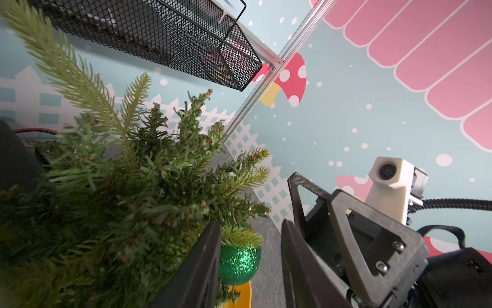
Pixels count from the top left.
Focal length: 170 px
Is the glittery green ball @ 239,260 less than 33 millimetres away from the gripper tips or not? no
